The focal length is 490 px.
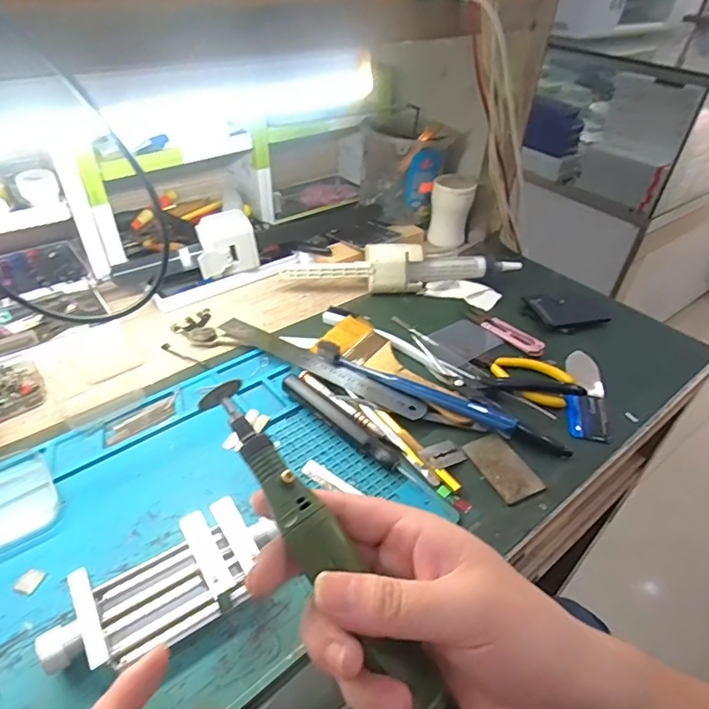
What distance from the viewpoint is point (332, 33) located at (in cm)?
42.5

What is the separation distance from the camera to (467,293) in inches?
22.02

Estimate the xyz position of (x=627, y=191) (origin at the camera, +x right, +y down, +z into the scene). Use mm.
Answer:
(601, -360, 1089)

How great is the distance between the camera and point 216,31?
1.453 feet

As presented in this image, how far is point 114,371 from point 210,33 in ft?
1.048

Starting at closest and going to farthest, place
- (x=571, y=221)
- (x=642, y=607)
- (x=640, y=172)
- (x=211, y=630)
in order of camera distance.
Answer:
(x=211, y=630) < (x=640, y=172) < (x=571, y=221) < (x=642, y=607)

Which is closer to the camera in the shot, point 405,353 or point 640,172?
point 405,353

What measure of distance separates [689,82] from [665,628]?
166.4 cm

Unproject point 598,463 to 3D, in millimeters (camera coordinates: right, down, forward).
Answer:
(195, 87, 395)

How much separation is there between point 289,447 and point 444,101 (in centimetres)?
51.9

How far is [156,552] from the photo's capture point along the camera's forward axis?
1.057 ft

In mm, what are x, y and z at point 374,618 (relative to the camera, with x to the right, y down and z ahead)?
(8, 101, 188)

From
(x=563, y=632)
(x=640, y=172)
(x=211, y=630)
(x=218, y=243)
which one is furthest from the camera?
(x=640, y=172)

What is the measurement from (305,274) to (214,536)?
1.043ft

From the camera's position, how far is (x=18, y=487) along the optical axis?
33.9 cm

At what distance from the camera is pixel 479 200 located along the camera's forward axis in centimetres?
63.3

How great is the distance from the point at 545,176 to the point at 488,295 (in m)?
0.808

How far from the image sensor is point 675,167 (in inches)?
39.21

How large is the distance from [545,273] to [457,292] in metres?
0.113

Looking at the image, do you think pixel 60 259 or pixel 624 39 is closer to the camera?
pixel 60 259

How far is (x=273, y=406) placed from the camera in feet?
1.376

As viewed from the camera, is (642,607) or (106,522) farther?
(642,607)

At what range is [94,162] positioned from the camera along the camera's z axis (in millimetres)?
493
